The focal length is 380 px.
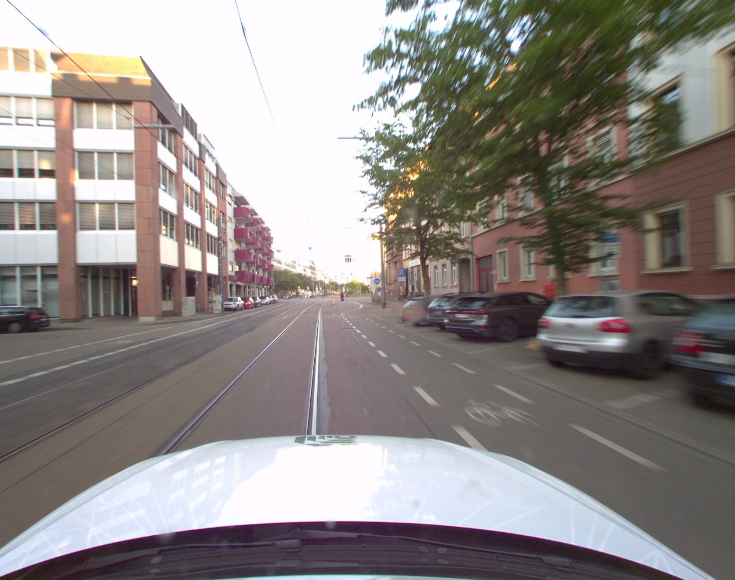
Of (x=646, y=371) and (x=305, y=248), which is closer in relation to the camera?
(x=646, y=371)

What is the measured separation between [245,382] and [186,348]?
5.38 metres

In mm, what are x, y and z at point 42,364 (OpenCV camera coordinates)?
(-8002, 1826, 8308)

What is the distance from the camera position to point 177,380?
6444 mm

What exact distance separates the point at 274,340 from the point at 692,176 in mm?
13012

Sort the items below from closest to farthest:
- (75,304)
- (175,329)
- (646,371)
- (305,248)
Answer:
(646,371) → (175,329) → (75,304) → (305,248)

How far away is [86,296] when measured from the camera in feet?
93.9

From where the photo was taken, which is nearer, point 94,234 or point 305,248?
point 94,234

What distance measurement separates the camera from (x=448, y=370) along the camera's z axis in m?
7.75

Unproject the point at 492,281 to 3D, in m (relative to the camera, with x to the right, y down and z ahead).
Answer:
(7.56, -0.51, 24.72)

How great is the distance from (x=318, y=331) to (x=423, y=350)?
239 inches

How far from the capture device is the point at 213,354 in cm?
935

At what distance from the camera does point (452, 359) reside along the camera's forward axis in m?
8.97

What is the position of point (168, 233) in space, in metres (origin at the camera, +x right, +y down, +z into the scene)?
(-15.21, -4.27, 26.95)

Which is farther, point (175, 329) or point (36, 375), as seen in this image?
point (175, 329)

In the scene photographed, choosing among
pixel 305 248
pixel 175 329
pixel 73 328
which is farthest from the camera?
pixel 305 248

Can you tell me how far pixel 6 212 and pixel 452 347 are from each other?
2810 centimetres

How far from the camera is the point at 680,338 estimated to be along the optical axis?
5247 millimetres

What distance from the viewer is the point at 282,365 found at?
25.8 feet

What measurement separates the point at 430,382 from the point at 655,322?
3.87 metres

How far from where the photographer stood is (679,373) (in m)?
5.11

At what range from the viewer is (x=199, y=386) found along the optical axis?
6.05 m

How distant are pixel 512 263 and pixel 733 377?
17.7 m
